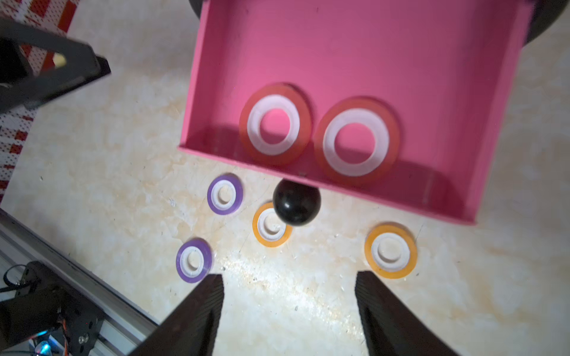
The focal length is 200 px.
- Hey, is the hand aimed at the glossy black knob to within about 10 mm? Write 1 for yes and 0 for no.
- 0
- Hey, is the hand aimed at the purple roll at (222, 208) to within about 50 mm? Write 1 for yes and 0 for no.
- 0
- How far past the fingertips, in the pointing direction, is the purple roll at (222, 208)? Tell me briefly.
- Looks like 179 mm.
- Specify the displacement of the fingertips to the orange tape roll at (278, 95), resolved along the gripper's left-right, up-down and forward-back axes. Tell me briefly.
- 8 mm left, 71 mm up and 94 mm forward.
- By how much should the gripper move forward to bring its tips level with the glossy black knob? Tell me briefly.
- 42 mm more.
